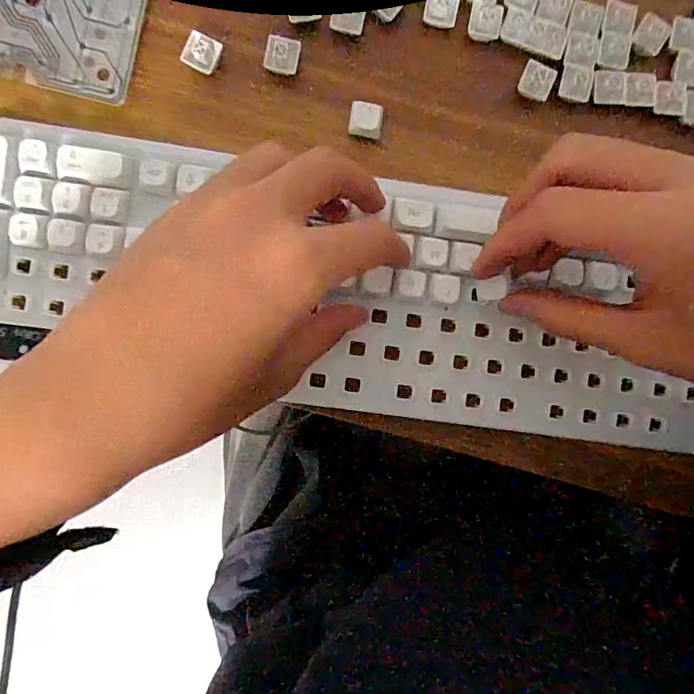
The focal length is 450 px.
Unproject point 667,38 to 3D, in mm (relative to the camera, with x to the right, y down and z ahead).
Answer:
(179, -173, 250)

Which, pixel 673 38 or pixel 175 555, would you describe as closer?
pixel 673 38

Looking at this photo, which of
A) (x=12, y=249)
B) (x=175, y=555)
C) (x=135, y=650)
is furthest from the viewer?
(x=175, y=555)

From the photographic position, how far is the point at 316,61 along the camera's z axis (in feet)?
0.798

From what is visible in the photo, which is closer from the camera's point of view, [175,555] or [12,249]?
[12,249]

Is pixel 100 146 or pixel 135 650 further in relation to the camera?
pixel 135 650

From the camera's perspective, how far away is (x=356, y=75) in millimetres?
249

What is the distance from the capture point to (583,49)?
0.247 meters

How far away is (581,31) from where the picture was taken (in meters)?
0.247

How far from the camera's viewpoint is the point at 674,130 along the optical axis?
0.839 ft

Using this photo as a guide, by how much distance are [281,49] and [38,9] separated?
0.128 meters

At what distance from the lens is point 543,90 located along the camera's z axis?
0.812 ft

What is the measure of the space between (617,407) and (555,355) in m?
0.046

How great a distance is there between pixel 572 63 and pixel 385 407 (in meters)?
0.217

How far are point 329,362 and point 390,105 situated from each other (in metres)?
0.152

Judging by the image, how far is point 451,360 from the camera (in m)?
0.245

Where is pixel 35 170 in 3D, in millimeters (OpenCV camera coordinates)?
(-159, -90, 228)

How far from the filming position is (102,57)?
0.237 metres

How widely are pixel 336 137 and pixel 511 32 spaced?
11.1 cm

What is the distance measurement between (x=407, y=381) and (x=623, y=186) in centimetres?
13.0

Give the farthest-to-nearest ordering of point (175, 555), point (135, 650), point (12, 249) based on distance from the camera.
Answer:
point (175, 555)
point (135, 650)
point (12, 249)

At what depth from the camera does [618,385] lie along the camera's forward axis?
250 mm

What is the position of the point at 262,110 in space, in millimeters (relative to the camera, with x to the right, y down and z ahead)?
(-48, -134, 253)
